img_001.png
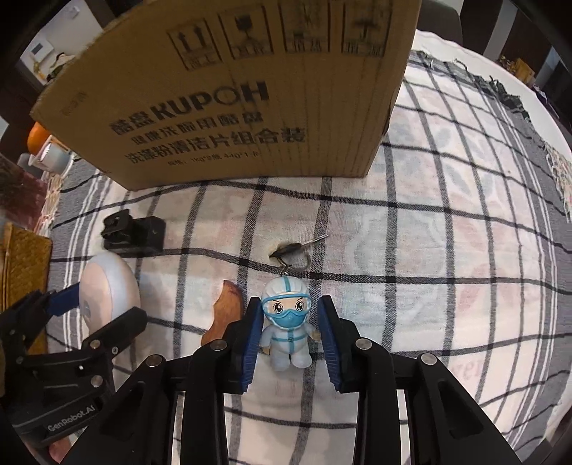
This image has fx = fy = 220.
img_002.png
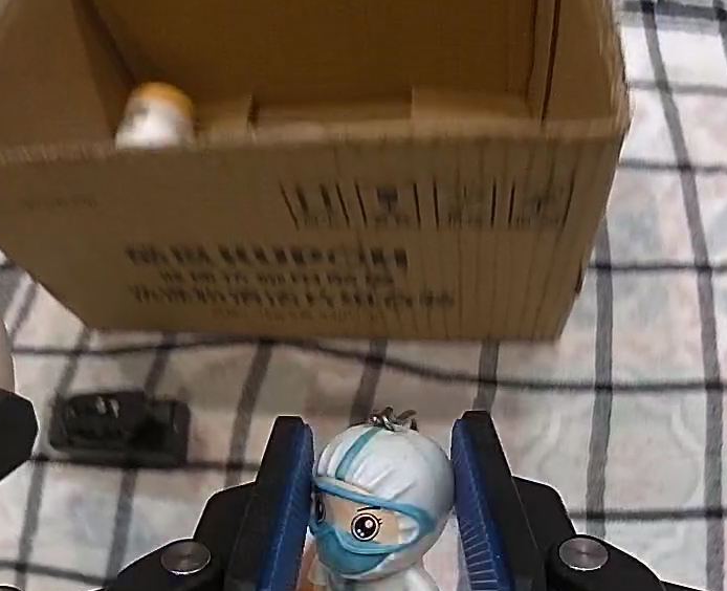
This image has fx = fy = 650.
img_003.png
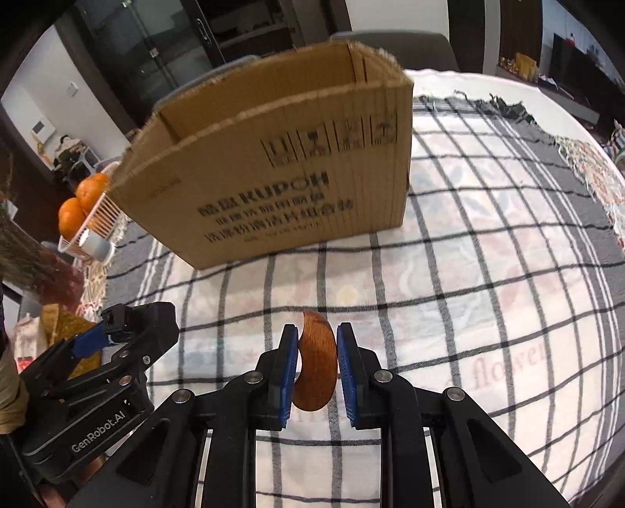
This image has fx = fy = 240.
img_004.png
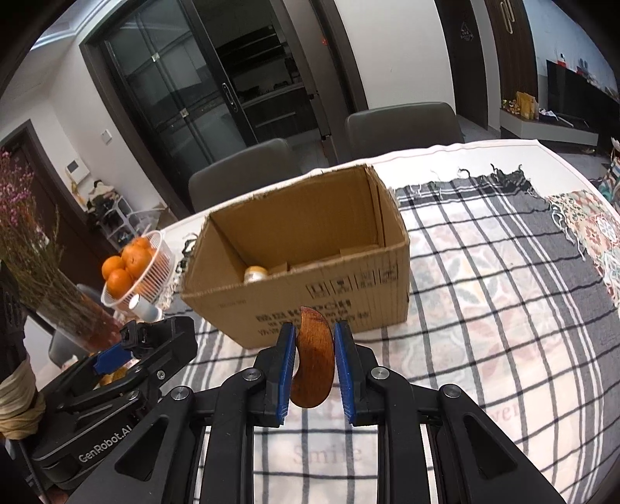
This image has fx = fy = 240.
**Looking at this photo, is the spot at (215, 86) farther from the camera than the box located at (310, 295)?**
yes

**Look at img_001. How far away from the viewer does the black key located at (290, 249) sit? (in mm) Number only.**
150

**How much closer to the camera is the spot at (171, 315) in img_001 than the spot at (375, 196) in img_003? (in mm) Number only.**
30

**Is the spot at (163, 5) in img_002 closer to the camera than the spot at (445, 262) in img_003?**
no

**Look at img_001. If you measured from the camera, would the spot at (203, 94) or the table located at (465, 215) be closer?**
spot at (203, 94)

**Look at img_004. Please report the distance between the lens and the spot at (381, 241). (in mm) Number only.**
342

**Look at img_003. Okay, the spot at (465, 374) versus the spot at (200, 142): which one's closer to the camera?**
spot at (200, 142)

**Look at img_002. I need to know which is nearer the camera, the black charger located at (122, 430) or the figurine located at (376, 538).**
figurine

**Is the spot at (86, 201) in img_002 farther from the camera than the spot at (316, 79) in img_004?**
no

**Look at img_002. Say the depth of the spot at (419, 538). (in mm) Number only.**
99

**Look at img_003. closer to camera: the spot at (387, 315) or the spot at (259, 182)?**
spot at (259, 182)

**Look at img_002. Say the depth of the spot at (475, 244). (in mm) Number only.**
202

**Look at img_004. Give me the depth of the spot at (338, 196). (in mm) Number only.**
309

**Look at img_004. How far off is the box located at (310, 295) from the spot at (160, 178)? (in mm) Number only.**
1827

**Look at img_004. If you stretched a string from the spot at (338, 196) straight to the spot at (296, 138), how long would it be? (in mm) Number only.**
3117

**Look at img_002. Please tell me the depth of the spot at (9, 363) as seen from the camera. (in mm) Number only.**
142

